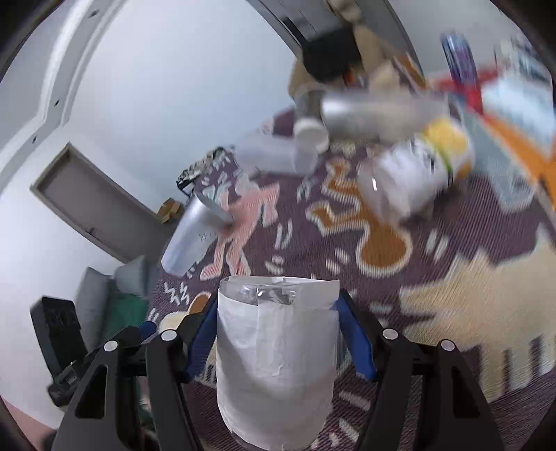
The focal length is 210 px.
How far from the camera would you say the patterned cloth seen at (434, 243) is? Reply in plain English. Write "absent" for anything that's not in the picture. From where the picture was taken, the patterned cloth seen at (434, 243) is about 16.1 centimeters away.
